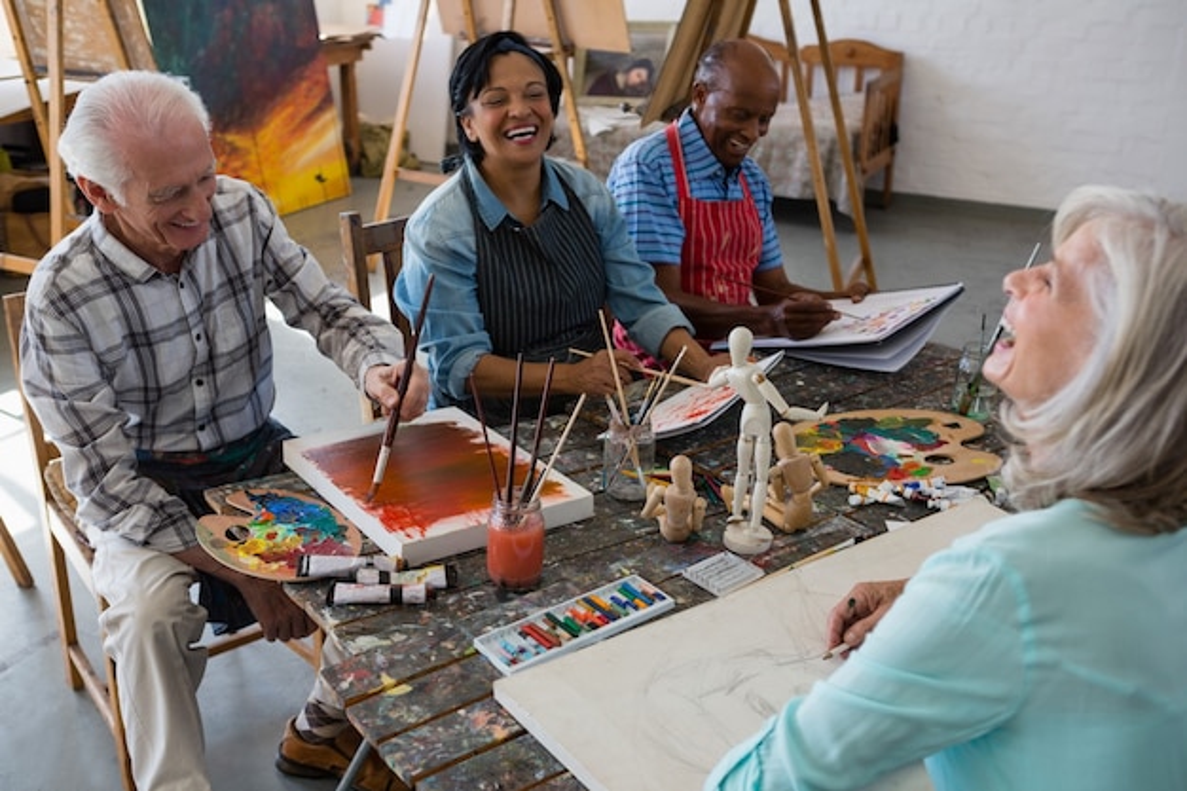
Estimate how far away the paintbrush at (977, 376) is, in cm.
202.7
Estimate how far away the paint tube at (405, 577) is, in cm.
141.8
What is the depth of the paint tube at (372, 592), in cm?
138.2
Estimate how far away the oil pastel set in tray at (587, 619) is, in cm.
133.3
